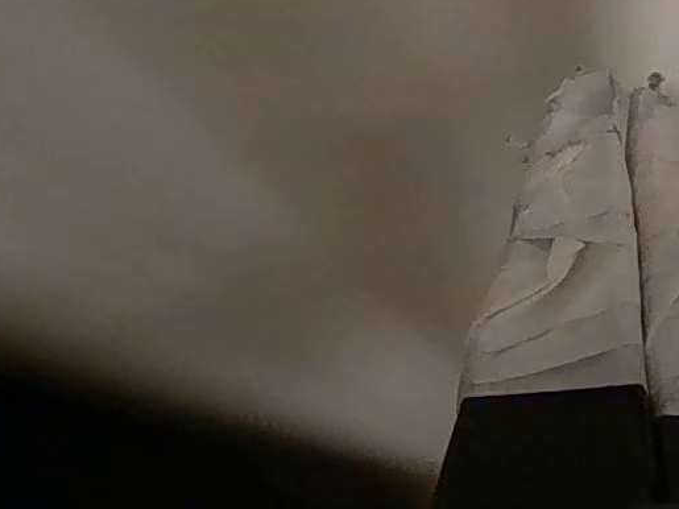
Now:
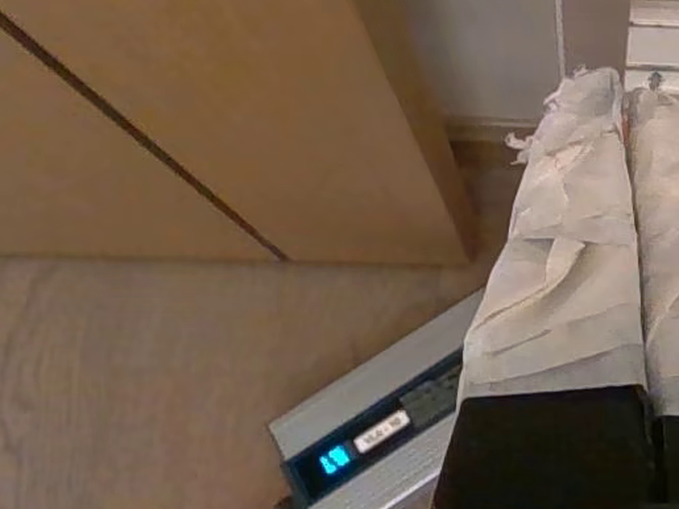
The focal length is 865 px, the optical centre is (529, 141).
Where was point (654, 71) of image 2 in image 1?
hidden
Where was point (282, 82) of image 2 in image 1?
out of view
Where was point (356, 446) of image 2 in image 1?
out of view
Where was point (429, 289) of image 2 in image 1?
out of view
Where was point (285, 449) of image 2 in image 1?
out of view
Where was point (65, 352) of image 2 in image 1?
out of view
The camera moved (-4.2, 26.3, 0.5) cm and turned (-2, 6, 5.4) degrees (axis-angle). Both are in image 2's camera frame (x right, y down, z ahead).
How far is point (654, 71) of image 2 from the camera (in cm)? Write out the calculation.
Same point in image 1: hidden, so can't triangulate
Depth by eye ≈ 72.4 cm
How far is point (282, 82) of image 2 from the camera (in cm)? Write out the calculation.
Same point in image 1: out of view, so can't triangulate
Depth by eye ≈ 41.1 cm
